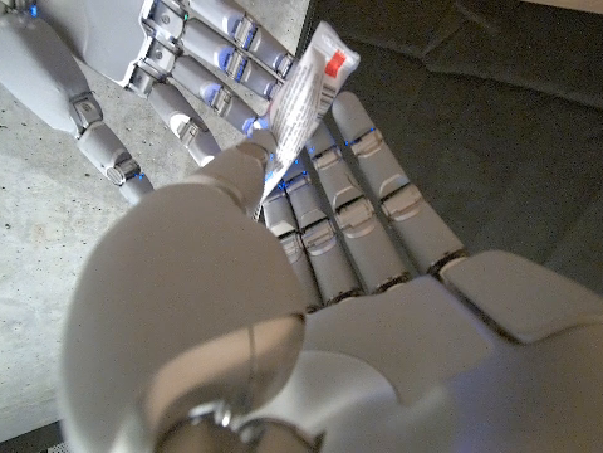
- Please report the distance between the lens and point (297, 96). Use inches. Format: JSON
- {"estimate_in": 4.9}
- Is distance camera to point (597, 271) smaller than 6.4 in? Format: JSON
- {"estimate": false}
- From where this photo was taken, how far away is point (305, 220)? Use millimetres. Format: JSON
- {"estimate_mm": 124}
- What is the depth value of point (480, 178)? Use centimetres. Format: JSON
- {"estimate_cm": 42.5}
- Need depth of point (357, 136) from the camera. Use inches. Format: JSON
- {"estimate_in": 5.0}
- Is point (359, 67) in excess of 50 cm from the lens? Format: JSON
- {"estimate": true}
